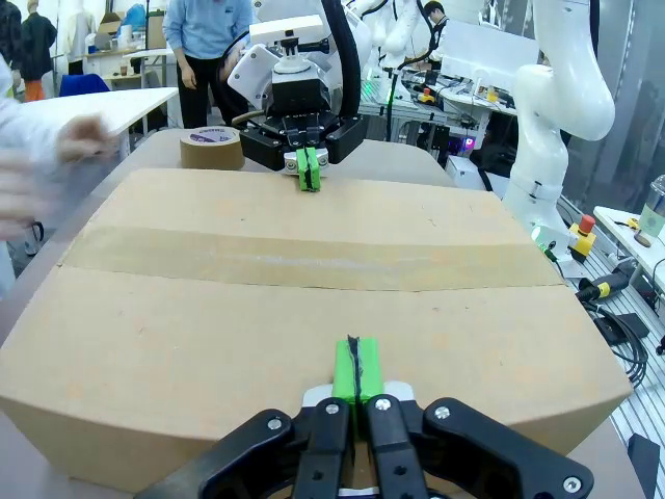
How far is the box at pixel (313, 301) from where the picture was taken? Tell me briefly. About 201 mm.
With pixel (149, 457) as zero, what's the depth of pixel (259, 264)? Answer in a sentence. The gap is 91 mm.
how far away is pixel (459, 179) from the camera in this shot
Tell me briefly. Roughly 1963 mm.
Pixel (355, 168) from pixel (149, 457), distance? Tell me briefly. roughly 571 mm
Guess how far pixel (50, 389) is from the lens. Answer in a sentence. It's roughly 120 mm from the lens.
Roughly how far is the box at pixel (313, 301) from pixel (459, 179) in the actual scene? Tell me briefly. Looks like 1952 mm.
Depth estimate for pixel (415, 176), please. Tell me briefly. Somewhere near 645 mm.
